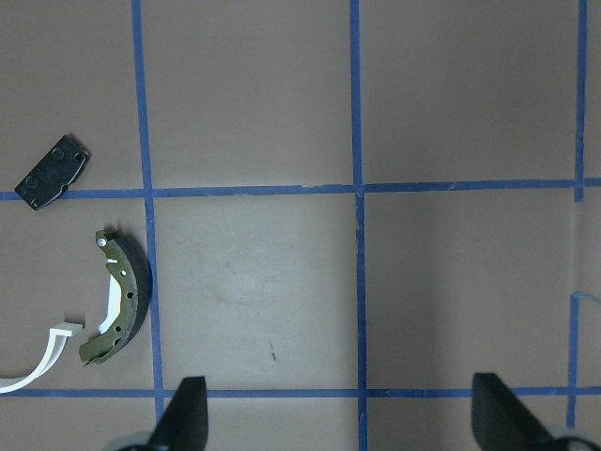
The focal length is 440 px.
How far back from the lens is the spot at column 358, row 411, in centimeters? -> 51.8
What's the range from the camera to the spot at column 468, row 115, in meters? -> 0.472
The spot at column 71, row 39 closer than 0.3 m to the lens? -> Nope
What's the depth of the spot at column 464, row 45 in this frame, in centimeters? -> 46.2
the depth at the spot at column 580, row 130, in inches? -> 18.5
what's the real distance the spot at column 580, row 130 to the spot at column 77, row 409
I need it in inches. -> 26.0
